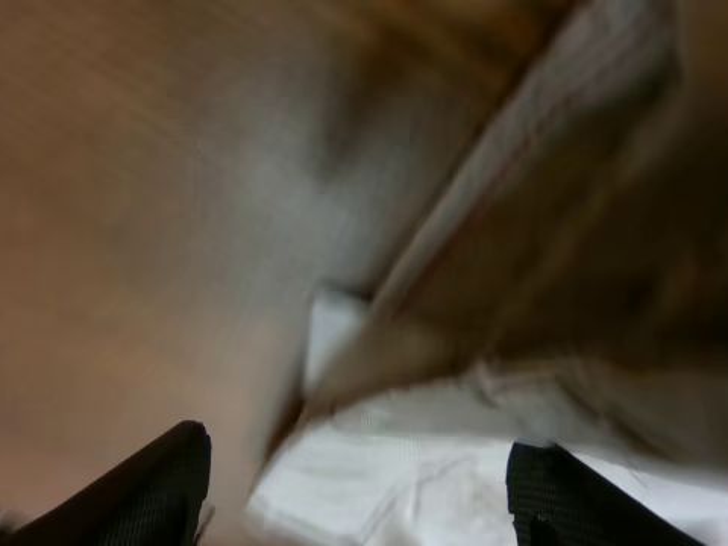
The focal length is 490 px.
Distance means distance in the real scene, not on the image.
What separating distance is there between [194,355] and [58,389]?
0.277ft

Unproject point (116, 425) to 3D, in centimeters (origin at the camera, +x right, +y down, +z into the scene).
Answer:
(-11.3, 7.0, 22.3)

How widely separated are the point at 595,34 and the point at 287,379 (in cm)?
13.4

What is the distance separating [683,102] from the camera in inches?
3.40

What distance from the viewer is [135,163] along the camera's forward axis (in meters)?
0.123

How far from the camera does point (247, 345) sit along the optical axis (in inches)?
6.42

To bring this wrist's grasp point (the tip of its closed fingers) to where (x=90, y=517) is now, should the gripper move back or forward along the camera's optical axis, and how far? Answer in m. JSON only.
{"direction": "back", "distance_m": 0.037}

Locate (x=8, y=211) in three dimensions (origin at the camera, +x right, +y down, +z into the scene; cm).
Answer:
(-10.5, -1.8, 14.4)

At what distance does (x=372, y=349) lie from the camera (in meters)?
0.142

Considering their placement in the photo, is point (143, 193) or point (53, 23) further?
point (143, 193)

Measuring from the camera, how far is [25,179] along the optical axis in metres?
0.134

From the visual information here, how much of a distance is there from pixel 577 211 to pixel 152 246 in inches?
4.42

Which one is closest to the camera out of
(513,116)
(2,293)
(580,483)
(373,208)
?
(580,483)

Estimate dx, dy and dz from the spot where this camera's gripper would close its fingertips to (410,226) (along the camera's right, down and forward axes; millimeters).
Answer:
(12, -45, 23)

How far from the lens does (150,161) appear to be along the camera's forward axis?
4.79 inches

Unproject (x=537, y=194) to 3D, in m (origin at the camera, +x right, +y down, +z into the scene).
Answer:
(0.036, -0.016, 0.103)

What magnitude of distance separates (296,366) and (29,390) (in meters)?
0.139

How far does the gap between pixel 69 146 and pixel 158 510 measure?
0.311 feet

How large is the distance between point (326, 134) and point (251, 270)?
5.0 cm

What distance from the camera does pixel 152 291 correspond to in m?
0.155

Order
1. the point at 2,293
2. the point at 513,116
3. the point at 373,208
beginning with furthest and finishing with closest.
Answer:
1. the point at 2,293
2. the point at 373,208
3. the point at 513,116

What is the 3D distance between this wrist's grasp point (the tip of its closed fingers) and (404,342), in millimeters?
45

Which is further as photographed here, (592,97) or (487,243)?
(487,243)

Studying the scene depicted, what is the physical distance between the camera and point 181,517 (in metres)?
0.083

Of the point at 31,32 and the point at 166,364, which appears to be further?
the point at 166,364

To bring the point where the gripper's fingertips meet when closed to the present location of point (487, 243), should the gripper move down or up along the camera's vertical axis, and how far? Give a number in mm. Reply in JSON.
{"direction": "up", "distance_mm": 41}

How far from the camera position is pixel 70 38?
10.5cm
